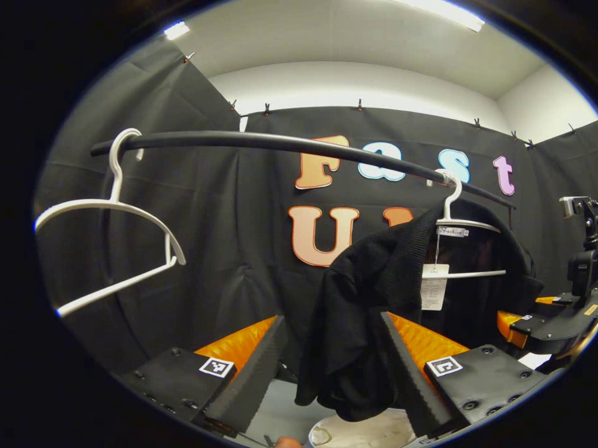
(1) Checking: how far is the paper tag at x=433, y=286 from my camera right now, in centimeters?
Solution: 25.1 centimeters
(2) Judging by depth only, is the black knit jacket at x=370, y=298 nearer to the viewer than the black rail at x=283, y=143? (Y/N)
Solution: N
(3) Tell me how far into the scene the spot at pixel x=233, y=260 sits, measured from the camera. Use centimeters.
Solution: 90.1 centimeters
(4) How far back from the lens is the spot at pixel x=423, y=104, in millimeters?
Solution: 998 millimeters
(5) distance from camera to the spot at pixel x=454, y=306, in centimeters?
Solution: 22.9 centimeters
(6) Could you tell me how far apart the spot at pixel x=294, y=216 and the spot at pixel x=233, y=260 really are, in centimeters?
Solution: 37.8 centimeters
